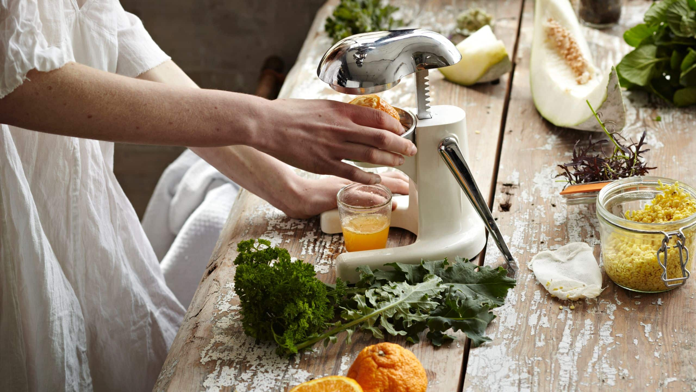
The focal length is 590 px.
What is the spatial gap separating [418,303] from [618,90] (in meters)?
0.69

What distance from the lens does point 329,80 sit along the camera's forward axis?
83cm

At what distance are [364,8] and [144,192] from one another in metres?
1.73

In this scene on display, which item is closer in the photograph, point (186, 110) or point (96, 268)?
point (186, 110)

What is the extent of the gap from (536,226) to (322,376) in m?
0.51

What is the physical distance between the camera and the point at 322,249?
3.43 feet

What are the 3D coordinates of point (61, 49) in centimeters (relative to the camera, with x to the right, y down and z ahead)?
(-38, -19, 77)

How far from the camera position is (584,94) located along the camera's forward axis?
4.31 ft

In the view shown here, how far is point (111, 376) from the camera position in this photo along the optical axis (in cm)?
109

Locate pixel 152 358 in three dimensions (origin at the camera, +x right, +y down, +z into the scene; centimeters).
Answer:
(-39, 32, 116)

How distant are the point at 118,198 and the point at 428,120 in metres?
0.61

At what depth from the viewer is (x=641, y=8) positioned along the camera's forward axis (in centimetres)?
190

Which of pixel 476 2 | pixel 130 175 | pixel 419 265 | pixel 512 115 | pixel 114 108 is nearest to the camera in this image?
pixel 114 108

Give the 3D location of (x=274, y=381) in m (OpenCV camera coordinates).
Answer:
(-0.10, 0.24, 0.77)

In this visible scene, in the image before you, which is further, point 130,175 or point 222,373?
point 130,175

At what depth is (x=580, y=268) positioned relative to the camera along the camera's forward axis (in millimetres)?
918

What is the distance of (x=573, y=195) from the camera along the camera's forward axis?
105cm

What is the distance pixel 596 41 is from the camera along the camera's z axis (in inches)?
68.1

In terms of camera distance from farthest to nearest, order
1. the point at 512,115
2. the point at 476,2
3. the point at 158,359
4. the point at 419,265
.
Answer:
the point at 476,2 → the point at 512,115 → the point at 158,359 → the point at 419,265

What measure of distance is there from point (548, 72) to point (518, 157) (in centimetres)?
30

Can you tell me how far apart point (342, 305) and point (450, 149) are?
29cm

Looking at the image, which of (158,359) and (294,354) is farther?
(158,359)

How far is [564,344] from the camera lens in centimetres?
80
